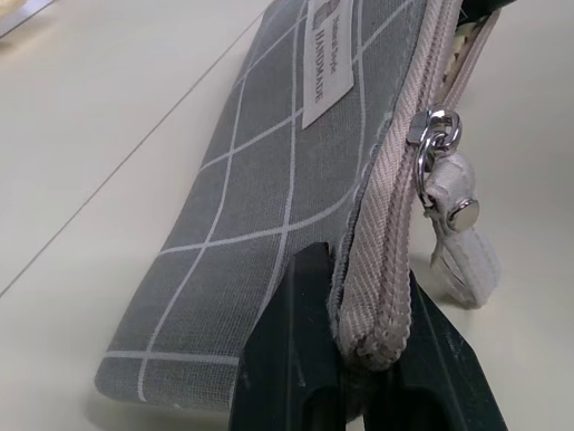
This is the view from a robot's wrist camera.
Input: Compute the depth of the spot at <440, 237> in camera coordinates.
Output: About 9.7 cm.
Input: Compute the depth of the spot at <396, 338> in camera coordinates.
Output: About 6.0 cm.
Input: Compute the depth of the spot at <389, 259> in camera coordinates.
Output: About 6.6 cm.
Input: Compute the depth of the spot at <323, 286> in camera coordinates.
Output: About 7.3 cm.
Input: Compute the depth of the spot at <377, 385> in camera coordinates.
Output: About 6.4 cm.
